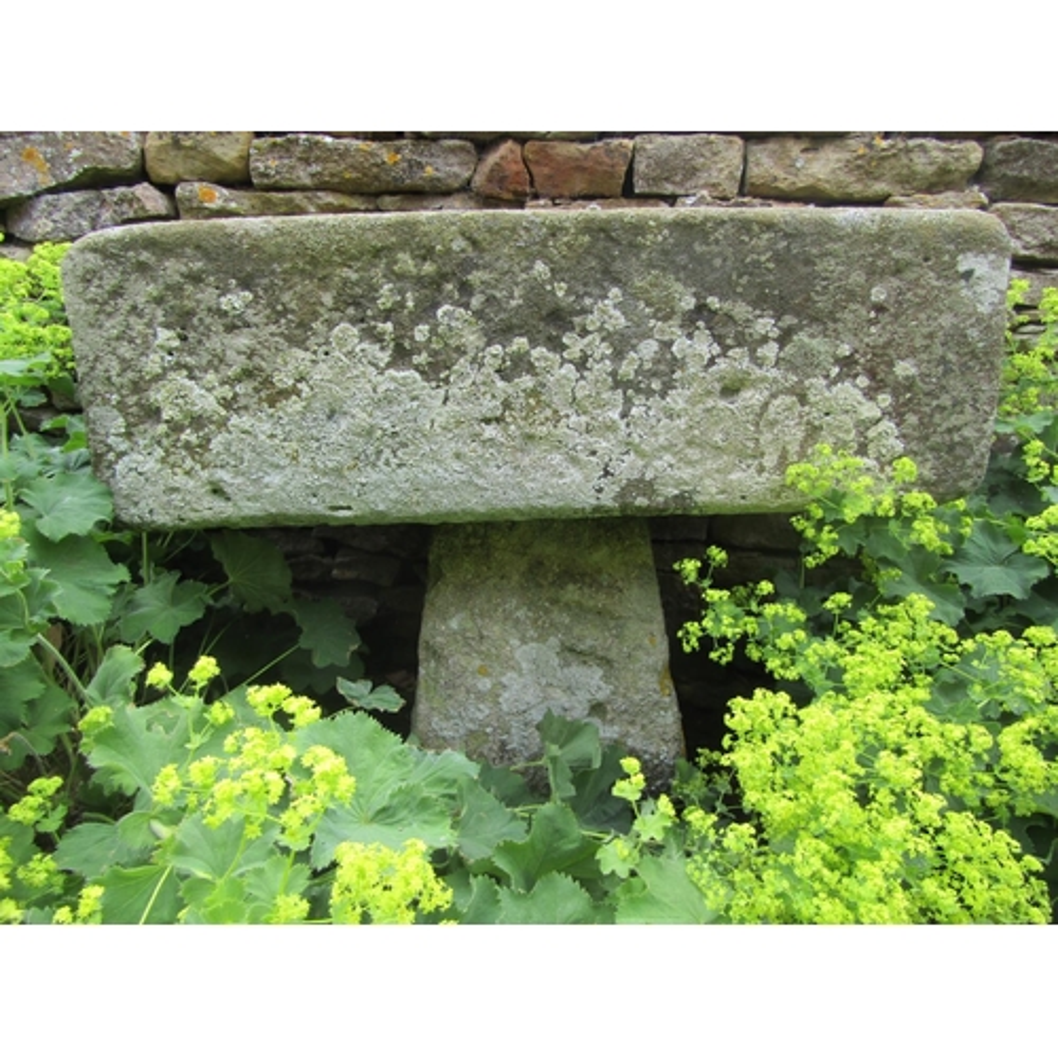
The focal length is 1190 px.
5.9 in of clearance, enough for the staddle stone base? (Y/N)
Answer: N
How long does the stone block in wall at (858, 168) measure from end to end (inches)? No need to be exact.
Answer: 11 in
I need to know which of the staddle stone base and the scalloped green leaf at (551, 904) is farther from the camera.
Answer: the staddle stone base
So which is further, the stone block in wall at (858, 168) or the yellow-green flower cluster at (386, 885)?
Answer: the stone block in wall
